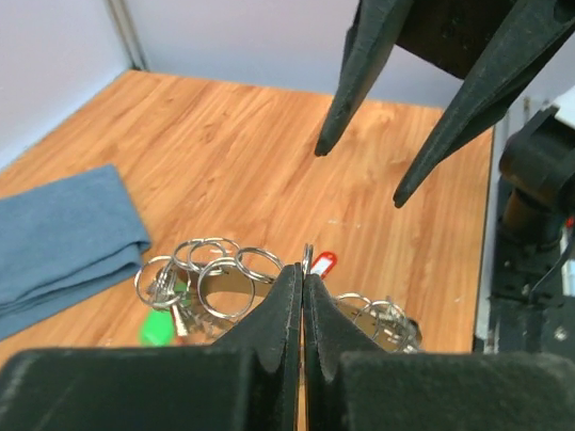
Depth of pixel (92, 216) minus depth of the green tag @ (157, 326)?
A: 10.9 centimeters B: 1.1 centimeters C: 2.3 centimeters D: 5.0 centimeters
A

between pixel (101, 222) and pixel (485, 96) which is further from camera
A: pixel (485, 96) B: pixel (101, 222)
B

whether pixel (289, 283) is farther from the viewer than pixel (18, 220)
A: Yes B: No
B

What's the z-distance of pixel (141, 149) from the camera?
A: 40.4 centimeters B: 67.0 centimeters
B

